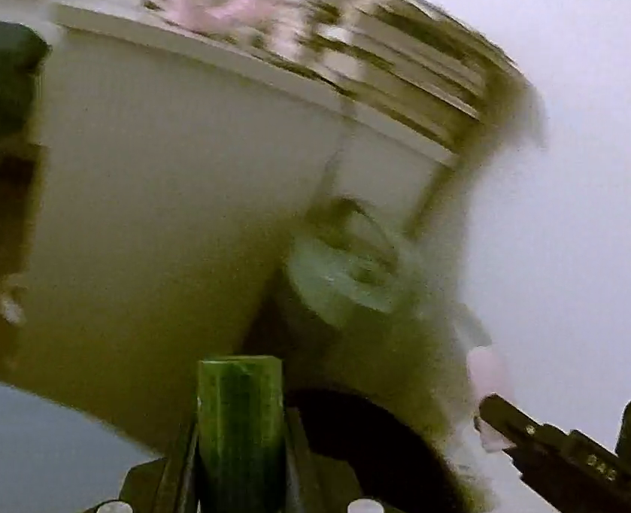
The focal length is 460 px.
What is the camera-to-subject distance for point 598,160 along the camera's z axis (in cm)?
53.0

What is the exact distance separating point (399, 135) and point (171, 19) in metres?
0.44

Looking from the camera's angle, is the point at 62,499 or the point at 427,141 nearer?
the point at 62,499

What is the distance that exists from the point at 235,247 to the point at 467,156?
0.41 metres

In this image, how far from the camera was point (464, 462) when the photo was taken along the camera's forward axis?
1.942 feet

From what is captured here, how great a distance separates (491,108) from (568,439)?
613mm

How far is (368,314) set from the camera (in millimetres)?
529

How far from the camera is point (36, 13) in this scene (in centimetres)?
126.2

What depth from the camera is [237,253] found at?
2.169 ft

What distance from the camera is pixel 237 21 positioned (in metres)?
0.80

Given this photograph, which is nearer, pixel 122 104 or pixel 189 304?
pixel 122 104

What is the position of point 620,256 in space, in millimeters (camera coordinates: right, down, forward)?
(380, -12, 486)

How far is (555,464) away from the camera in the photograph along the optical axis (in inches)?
9.11

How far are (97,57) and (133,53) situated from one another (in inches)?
1.68

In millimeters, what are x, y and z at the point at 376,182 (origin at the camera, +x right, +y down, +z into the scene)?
(93, -112, 691)

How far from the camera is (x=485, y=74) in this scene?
64.0cm

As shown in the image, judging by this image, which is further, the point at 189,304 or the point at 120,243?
the point at 189,304

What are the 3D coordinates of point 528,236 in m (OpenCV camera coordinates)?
(0.304, -0.035, 0.612)

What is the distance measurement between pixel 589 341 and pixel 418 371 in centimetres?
29.7

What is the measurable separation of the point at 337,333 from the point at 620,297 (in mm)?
359

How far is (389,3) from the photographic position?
553 mm

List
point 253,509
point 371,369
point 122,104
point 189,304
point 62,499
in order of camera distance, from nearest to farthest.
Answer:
point 253,509 < point 62,499 < point 122,104 < point 371,369 < point 189,304

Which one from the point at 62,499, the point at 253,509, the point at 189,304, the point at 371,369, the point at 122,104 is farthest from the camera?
the point at 189,304
